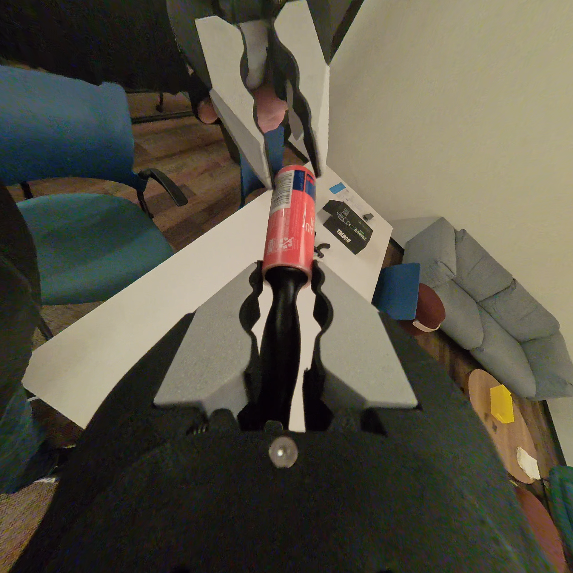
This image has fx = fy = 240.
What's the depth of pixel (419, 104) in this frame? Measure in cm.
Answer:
About 228.5 cm.
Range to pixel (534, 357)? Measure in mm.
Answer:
Close to 2666 mm.
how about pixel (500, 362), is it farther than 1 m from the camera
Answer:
Yes.
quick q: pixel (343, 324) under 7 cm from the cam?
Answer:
No.
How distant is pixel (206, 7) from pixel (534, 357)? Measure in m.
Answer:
Just about 3.884 m.
